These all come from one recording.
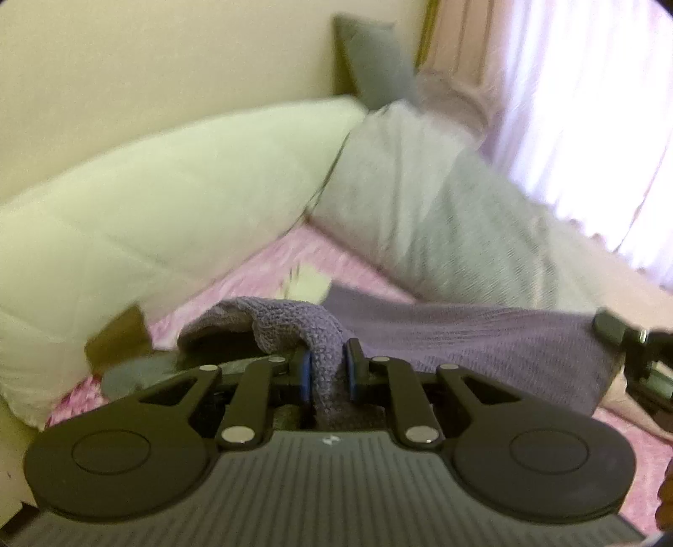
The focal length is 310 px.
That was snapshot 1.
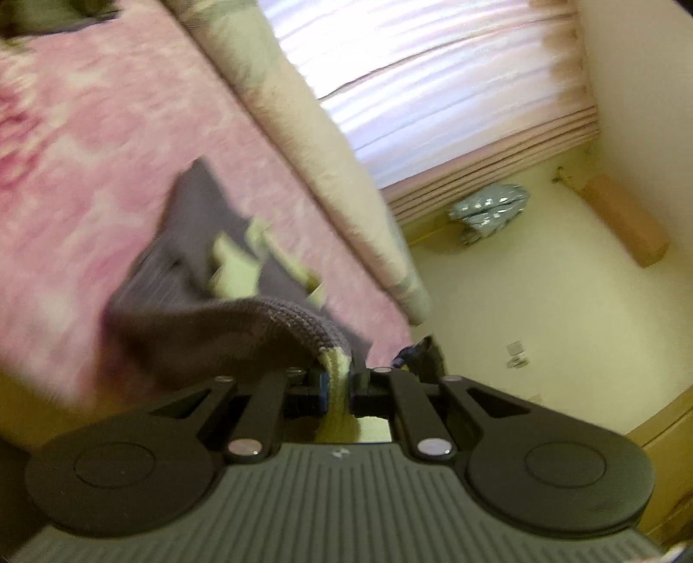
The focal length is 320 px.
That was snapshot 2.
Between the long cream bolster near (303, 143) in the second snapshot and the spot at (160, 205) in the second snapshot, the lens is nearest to the spot at (160, 205) in the second snapshot.
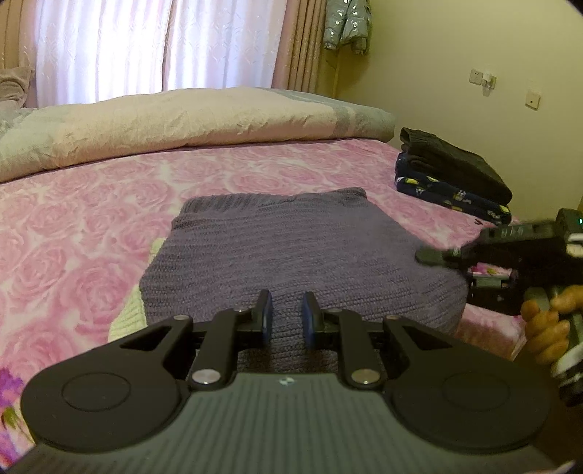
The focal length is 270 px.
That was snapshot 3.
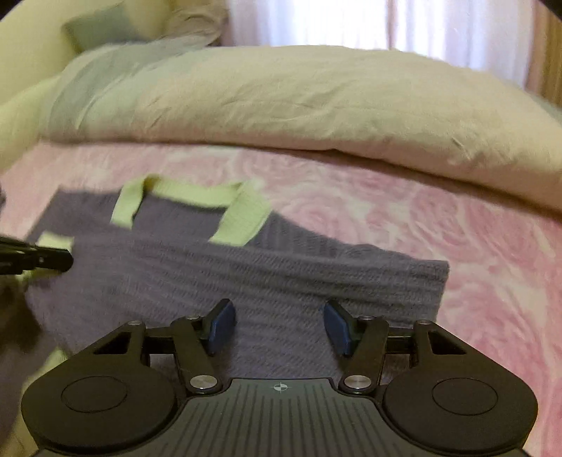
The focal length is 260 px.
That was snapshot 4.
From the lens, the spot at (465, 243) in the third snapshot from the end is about 222.4cm away.
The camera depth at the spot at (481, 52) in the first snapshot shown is 101.0cm.
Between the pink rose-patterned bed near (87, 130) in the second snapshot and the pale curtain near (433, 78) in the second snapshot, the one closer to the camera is the pink rose-patterned bed.
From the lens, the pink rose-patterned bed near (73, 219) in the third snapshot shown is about 32.5cm away.
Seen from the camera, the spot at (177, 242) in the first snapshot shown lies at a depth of 47.8cm.
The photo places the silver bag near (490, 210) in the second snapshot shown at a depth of 205.5cm.
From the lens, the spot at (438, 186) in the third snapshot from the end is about 208.5cm away.
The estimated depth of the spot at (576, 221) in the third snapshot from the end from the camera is 186.6cm.
